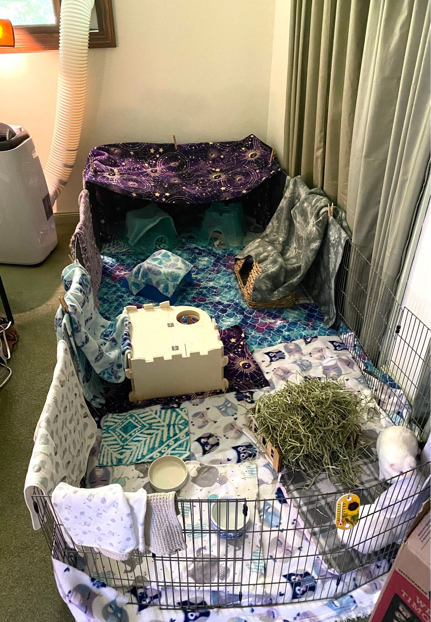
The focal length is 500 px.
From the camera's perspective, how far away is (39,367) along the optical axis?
249 cm

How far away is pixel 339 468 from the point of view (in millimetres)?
1790

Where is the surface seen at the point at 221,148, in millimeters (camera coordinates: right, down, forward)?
(44, -1157, 3539)

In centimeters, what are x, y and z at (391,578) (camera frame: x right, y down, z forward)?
(46, 71, 131)

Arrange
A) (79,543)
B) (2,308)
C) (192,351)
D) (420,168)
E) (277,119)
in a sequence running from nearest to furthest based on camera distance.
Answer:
(79,543), (420,168), (192,351), (2,308), (277,119)

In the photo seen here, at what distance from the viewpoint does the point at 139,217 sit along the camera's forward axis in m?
3.38

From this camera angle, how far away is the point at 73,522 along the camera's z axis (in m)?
1.30

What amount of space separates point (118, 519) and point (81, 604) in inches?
16.2

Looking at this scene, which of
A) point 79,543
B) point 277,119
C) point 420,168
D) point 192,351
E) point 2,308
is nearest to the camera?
point 79,543

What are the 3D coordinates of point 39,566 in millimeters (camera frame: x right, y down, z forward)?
(-590, 860, 1668)

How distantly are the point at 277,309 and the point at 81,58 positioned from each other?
1969 mm

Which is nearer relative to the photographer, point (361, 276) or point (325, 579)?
point (325, 579)

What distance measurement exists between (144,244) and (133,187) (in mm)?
401

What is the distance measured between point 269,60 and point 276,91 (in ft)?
0.80

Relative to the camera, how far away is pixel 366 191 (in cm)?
217

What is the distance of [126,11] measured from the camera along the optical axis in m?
3.16

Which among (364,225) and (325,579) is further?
(364,225)

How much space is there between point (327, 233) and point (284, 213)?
1.49 ft

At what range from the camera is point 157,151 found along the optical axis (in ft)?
11.4

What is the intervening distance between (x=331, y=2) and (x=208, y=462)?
2.15 metres

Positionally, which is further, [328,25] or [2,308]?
[2,308]

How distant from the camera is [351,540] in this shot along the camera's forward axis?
159 cm

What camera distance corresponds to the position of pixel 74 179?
3689 mm
